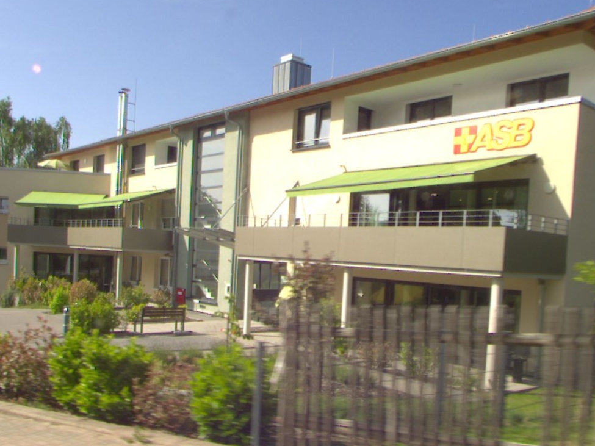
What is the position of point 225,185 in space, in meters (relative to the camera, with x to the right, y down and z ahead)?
(-3.18, -1.57, 26.55)

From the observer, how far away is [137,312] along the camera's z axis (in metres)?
22.8

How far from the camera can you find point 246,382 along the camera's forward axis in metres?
5.04

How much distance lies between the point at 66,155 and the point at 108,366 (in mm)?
38882

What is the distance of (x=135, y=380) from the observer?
20.0 feet

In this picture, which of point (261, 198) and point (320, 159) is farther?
point (261, 198)

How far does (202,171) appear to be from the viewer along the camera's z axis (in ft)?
92.8

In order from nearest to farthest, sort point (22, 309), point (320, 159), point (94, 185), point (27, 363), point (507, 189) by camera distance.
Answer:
1. point (27, 363)
2. point (507, 189)
3. point (320, 159)
4. point (22, 309)
5. point (94, 185)

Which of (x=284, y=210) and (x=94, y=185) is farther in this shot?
(x=94, y=185)

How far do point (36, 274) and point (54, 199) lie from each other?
4.67 m

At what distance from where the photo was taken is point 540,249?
14.3m

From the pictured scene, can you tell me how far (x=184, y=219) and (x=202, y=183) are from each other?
2.24 metres

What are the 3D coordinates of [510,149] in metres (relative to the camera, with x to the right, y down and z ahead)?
(5.81, -1.91, 16.78)

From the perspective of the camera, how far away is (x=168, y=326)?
21602mm

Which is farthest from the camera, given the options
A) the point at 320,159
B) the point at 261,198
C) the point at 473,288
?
the point at 261,198

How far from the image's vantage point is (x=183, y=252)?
2884 centimetres

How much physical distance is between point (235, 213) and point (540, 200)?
13.2 metres

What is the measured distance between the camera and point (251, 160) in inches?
1012

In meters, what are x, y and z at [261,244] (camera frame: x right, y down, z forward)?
(-1.20, 0.70, 19.80)

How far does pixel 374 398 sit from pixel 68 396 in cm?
657

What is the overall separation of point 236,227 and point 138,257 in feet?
34.0

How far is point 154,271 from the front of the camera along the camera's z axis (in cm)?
3167

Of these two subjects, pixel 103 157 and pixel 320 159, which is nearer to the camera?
pixel 320 159
